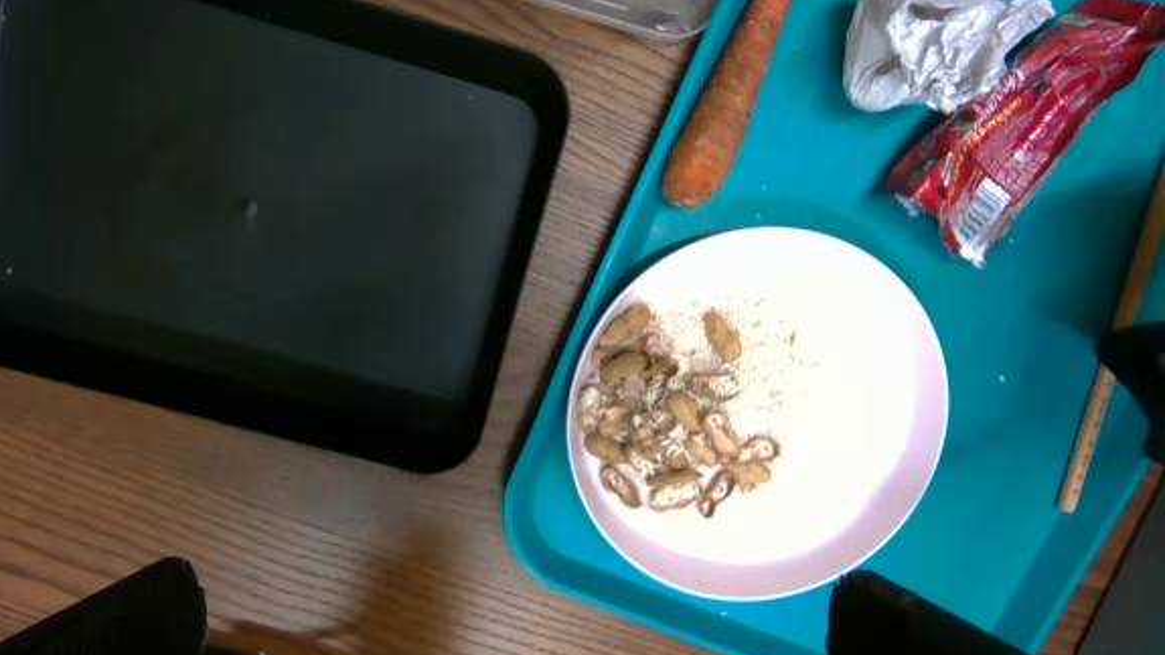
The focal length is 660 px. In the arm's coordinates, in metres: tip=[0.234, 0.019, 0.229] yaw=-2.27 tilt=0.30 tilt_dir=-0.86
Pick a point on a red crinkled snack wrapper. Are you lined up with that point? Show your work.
Red crinkled snack wrapper: pixel (969, 177)
Going straight down, the gripper lands at: (492, 361)
Offset right in the picture ≈ 0.212 m
Offset up in the picture ≈ 0.087 m
Picture right, in the arm's axes = (cos(yaw), sin(yaw)) = (cos(-2.27), sin(-2.27)) = (-0.644, -0.765)
Picture up, in the arm's axes = (-sin(yaw), cos(yaw)) = (0.765, -0.644)
Move = offset right × picture right + offset up × picture up = 0.212 × (-0.644, -0.765) + 0.087 × (0.765, -0.644) = (-0.070, -0.218) m
Target = tip + move = (0.234, 0.019) + (-0.070, -0.218) = (0.164, -0.199) m
Distance to move = √((-0.070)² + (-0.218)²) = 0.229 m
Lined up (within 0.02 m)? 0.229 ≥ 0.02, so no
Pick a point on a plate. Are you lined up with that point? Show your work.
Plate: pixel (851, 410)
Going straight down, the gripper lands at: (492, 361)
Offset right in the picture ≈ 0.182 m
Offset up in the picture ≈ -0.025 m
Picture right, in the arm's axes = (cos(yaw), sin(yaw)) = (cos(-2.27), sin(-2.27)) = (-0.644, -0.765)
Picture up, in the arm's axes = (-sin(yaw), cos(yaw)) = (0.765, -0.644)
Move = offset right × picture right + offset up × picture up = 0.182 × (-0.644, -0.765) + (-0.025) × (0.765, -0.644) = (-0.136, -0.123) m
Target = tip + move = (0.234, 0.019) + (-0.136, -0.123) = (0.098, -0.104) m
Distance to move = √((-0.136)² + (-0.123)²) = 0.183 m
Lined up (within 0.02 m)? 0.183 ≥ 0.02, so no
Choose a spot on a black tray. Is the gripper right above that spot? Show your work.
Black tray: pixel (213, 185)
Going straight down, the gripper lands at: (492, 361)
Offset right in the picture ≈ -0.130 m
Offset up in the picture ≈ 0.081 m
Picture right, in the arm's axes = (cos(yaw), sin(yaw)) = (cos(-2.27), sin(-2.27)) = (-0.644, -0.765)
Picture up, in the arm's axes = (-sin(yaw), cos(yaw)) = (0.765, -0.644)
Move = offset right × picture right + offset up × picture up = -0.130 × (-0.644, -0.765) + 0.081 × (0.765, -0.644) = (0.146, 0.047) m
Target = tip + move = (0.234, 0.019) + (0.146, 0.047) = (0.380, 0.066) m
Distance to move = √(0.146² + 0.047²) = 0.153 m
Lined up (within 0.02 m)? 0.153 ≥ 0.02, so no
